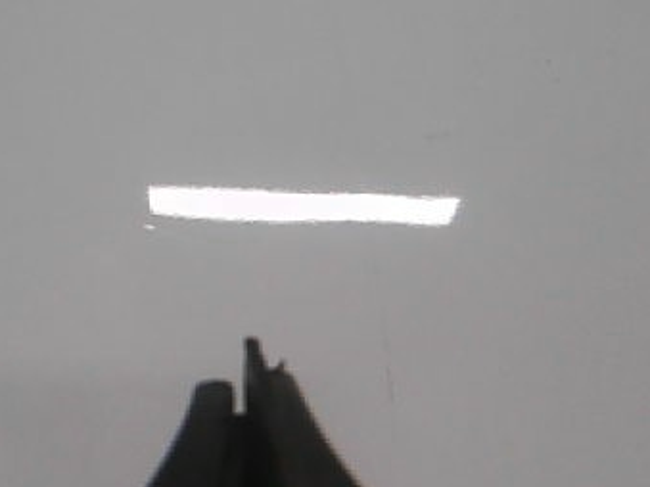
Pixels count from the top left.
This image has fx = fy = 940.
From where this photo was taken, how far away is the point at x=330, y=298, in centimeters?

I'd estimate 36.9 centimeters.

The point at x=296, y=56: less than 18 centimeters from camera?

No.

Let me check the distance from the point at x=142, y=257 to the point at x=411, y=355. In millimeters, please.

Straight line: 110 millimeters.

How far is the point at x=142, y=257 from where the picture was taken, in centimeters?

Roughly 36.2 centimeters from the viewpoint.

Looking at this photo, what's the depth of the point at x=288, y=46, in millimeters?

The camera is 373 millimeters from the point at x=288, y=46.

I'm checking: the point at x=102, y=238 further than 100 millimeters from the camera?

Yes.

